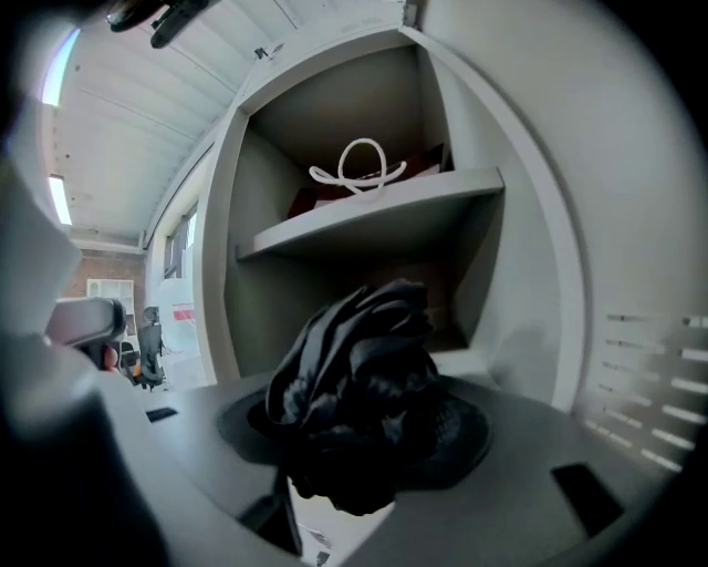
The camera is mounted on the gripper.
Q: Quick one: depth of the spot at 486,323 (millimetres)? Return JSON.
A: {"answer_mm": 183}
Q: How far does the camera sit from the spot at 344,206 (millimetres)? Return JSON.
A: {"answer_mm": 138}
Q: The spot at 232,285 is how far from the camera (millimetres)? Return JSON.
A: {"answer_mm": 178}
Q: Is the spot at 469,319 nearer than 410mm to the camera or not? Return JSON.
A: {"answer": true}
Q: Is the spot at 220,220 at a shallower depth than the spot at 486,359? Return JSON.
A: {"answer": true}
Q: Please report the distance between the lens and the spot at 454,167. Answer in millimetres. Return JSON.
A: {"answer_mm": 182}
